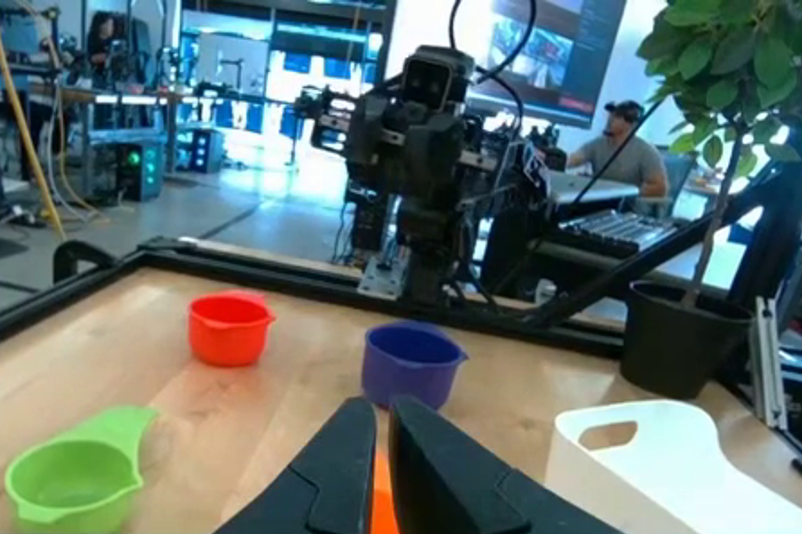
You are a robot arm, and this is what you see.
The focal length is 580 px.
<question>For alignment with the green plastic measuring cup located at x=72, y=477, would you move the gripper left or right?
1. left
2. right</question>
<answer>1</answer>
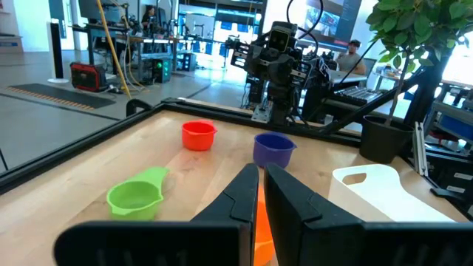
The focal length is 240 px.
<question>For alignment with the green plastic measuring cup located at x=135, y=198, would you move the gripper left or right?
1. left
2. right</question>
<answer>1</answer>
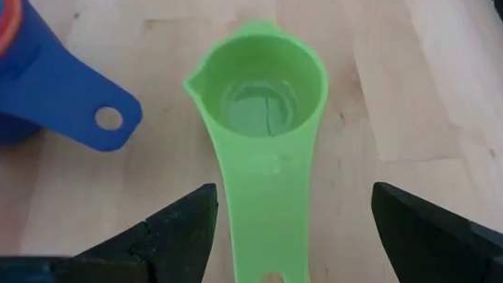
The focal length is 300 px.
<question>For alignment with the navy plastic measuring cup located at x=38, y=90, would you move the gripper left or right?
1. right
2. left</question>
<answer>2</answer>
